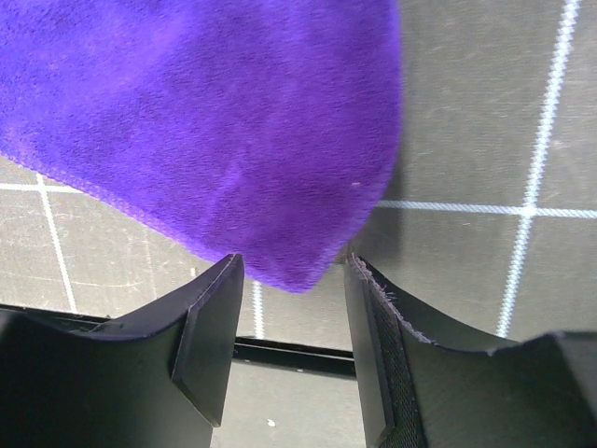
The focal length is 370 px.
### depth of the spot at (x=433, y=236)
Around 140 mm.

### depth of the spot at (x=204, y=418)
Around 94 mm.

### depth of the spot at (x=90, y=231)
Around 178 mm.

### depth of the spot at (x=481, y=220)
Around 133 mm.

